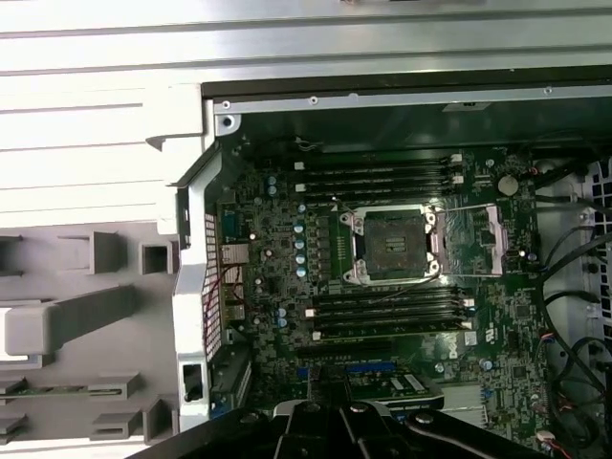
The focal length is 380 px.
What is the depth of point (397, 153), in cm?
36.6
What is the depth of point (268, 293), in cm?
35.9
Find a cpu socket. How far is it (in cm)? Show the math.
Position in the image: (398, 248)
Endpoints: (352, 247), (442, 242)
Size in the image = sqrt((442 - 352)^2 + (247 - 242)^2) = 90 px
Physical size: about 8.4 cm
Distance = focal length * physical size / size in the image = 380 * 8.4 / 90 = 35.5 cm
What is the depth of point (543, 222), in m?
0.384
